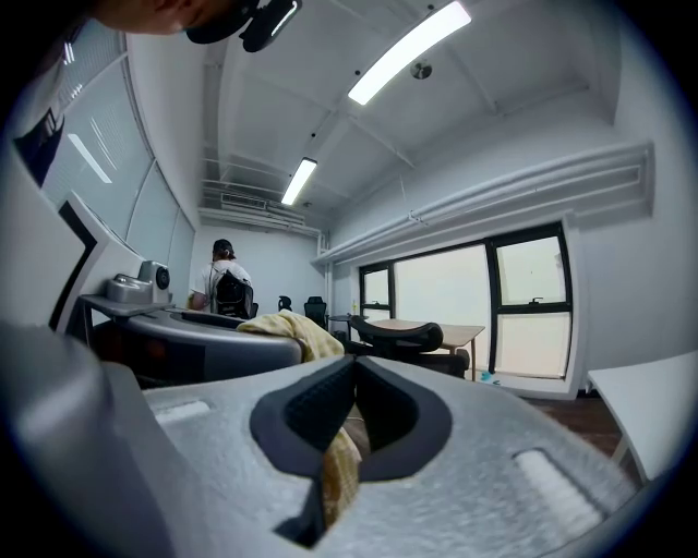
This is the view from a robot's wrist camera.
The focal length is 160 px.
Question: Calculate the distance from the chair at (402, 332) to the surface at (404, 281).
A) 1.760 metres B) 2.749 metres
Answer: B)

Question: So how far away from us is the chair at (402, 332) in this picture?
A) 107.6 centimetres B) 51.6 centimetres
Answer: B)

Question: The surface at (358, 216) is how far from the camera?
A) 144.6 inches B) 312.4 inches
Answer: A)

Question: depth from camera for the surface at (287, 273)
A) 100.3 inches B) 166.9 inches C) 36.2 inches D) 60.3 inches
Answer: B)

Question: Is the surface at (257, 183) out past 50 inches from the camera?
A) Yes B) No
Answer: A)

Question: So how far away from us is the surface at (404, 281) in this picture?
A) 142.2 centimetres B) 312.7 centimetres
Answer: B)

